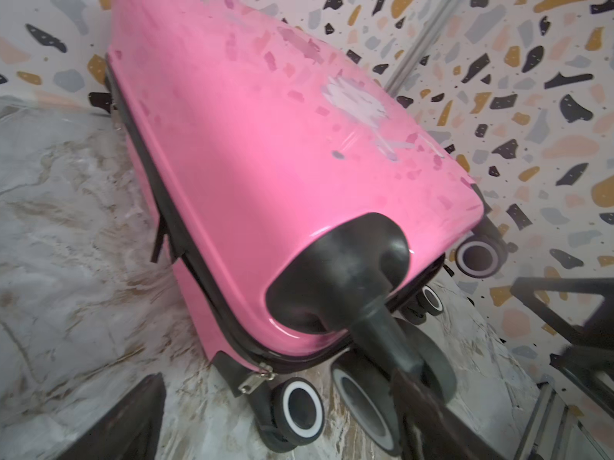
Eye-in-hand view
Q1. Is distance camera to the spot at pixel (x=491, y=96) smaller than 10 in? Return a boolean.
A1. False

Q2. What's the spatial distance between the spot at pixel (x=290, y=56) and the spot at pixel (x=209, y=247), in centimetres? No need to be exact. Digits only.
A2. 21

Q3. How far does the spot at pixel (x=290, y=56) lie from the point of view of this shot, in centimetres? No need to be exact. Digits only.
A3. 27

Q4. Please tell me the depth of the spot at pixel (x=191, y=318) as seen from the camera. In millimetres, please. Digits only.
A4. 284

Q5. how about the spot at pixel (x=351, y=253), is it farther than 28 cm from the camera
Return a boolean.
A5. False

